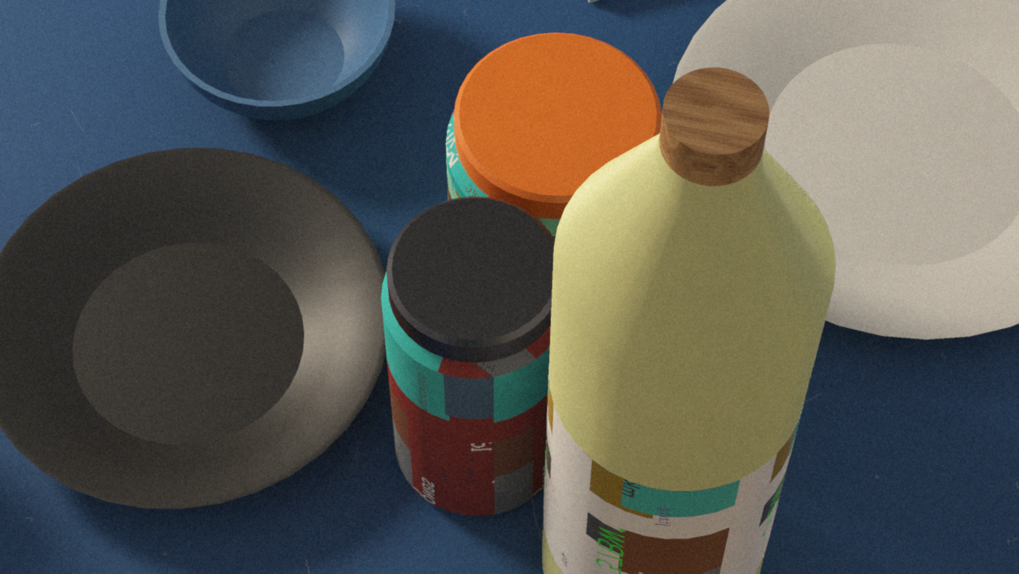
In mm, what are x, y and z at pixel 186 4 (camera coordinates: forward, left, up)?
(985, 147, 129)

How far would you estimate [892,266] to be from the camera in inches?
36.95

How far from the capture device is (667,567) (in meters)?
0.772

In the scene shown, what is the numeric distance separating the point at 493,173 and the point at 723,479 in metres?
0.163

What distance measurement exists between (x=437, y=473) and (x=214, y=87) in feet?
0.759

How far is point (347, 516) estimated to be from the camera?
882 millimetres

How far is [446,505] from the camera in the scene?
34.35 inches

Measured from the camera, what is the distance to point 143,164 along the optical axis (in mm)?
944

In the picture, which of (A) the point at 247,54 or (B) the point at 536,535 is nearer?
(B) the point at 536,535

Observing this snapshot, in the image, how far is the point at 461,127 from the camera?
0.821m

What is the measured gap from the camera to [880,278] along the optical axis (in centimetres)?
93.1

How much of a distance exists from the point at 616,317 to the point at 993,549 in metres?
0.296

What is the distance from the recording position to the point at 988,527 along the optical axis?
88.0 cm

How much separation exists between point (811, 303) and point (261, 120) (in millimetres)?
393

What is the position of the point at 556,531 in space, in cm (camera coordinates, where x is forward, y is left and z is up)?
(80.6, -1.8, -9.1)

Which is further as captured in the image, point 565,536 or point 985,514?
point 985,514

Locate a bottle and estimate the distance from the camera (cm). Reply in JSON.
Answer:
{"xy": [681, 343], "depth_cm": 64.5}

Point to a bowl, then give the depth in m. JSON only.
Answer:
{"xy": [276, 51], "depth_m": 0.997}

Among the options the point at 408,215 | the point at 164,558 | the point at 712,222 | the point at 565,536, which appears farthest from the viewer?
the point at 408,215
